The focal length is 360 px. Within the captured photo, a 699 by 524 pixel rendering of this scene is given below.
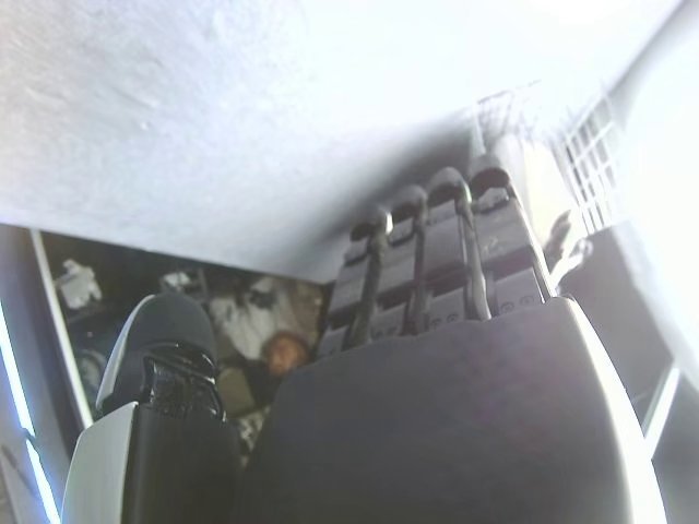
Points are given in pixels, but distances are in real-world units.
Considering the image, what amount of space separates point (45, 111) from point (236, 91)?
0.103 m

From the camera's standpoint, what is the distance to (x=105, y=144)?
0.228m

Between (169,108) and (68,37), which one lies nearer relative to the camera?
(68,37)

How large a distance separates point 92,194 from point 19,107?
0.094m

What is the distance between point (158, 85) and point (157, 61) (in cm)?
1.7

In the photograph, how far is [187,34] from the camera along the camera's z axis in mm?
183

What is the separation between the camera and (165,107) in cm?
22.1

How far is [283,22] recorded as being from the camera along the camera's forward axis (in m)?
0.200

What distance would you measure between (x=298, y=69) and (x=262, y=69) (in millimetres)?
25

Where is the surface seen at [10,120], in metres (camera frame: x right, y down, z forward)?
(-0.193, -0.084, 0.184)

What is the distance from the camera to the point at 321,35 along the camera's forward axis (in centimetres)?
21.9

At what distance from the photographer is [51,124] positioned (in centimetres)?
19.8

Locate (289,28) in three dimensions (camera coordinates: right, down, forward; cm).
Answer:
(-4.8, -14.3, 20.5)

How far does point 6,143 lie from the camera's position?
7.72 inches

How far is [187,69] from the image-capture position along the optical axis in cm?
20.3

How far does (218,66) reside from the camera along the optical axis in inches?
8.25

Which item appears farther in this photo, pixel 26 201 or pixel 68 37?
pixel 26 201

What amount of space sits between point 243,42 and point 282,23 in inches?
0.96

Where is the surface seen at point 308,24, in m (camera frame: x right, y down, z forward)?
(-0.038, -0.148, 0.208)

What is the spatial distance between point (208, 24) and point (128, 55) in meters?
0.043
